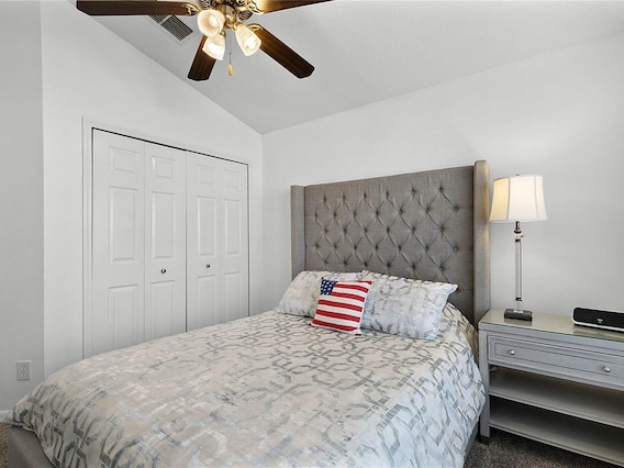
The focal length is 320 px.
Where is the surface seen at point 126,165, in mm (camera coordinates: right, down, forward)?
(-1419, -527, 2496)

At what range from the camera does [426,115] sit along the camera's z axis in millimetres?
2423

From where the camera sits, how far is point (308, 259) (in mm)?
2948

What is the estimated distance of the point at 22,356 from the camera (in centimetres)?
216

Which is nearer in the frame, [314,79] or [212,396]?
[212,396]

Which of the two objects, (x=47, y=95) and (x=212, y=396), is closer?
(x=212, y=396)

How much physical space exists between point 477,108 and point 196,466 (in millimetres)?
2473

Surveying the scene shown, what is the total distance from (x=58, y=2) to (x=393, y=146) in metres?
2.57

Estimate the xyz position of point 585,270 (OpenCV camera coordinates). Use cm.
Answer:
(160, 21, 188)

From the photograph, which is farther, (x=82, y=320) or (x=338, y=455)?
(x=82, y=320)

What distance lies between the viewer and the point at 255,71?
2563 millimetres

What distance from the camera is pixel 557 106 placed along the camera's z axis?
1959 millimetres

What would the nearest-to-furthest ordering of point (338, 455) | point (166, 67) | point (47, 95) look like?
point (338, 455), point (47, 95), point (166, 67)

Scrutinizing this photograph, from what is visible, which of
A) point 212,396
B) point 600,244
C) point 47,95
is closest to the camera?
point 212,396

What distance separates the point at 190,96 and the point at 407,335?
8.72 ft

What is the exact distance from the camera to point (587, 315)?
1655 millimetres

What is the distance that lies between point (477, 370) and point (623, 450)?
26.2 inches

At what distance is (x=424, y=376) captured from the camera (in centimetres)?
136

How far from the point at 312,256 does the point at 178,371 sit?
1.68m

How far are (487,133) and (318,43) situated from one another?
1288 mm

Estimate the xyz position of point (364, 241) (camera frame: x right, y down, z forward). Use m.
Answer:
(0.42, 0.06, 2.60)

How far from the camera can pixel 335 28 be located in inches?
80.0

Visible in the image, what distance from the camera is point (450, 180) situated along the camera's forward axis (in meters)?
2.22
